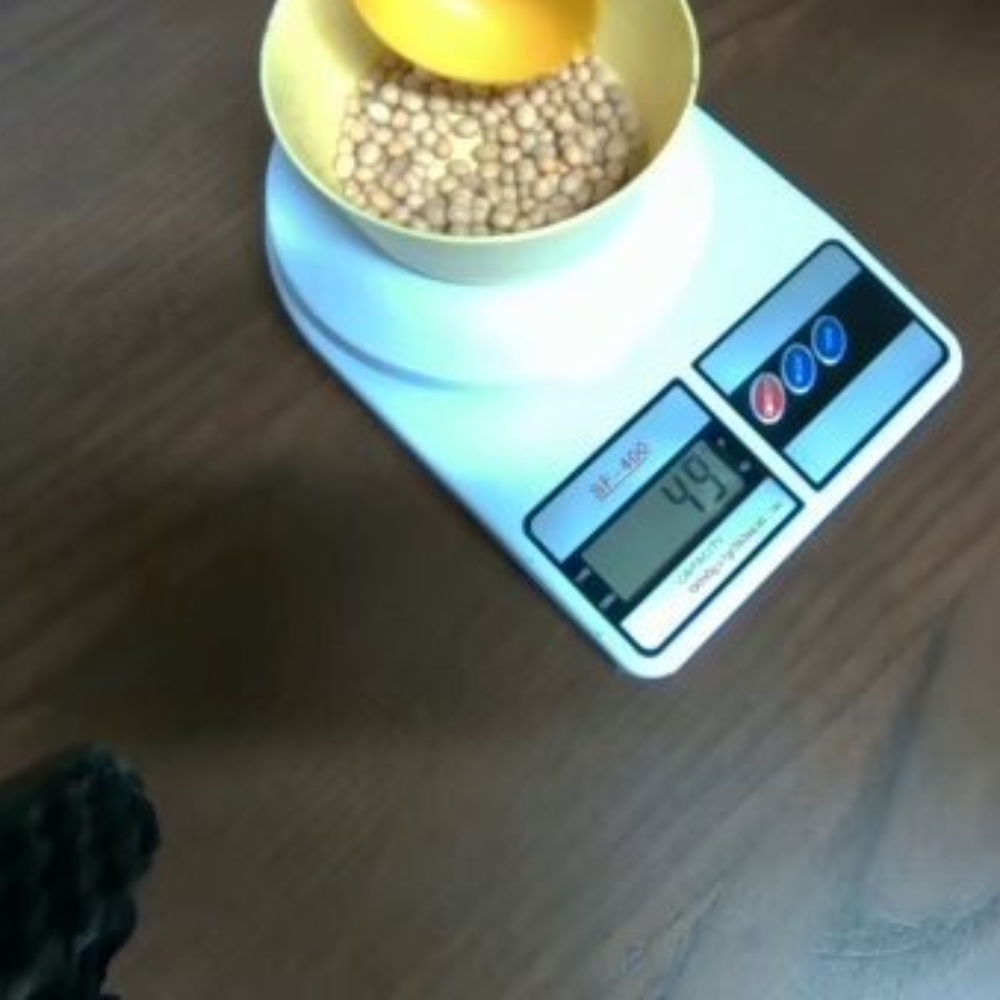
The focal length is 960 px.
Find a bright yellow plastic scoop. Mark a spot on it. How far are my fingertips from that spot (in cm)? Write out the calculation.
Where the fingertips would meet: at (593, 809), depth: about 9.5 cm
Bright yellow plastic scoop: at (482, 7), depth: about 26.0 cm
Forward = object depth - fingertip depth = 26.0 - 9.5 = 16.5 cm
Right of the fingertips: about -3.2 cm
Down from the fingertips: about -16.0 cm
Straight-line distance = sqrt(forward^2 + right^2 + down^2) = sqrt(16.5^2 + (-3.2)^2 + (-16.0)^2) = 23.2 cm
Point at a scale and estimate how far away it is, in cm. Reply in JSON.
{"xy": [650, 399], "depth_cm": 29.3}
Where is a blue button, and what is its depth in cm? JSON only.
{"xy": [827, 334], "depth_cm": 30.4}
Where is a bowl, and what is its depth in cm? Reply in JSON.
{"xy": [323, 51], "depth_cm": 28.2}
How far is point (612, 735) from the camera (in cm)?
28.1
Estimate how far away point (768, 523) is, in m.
0.288
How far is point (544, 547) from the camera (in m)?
0.279
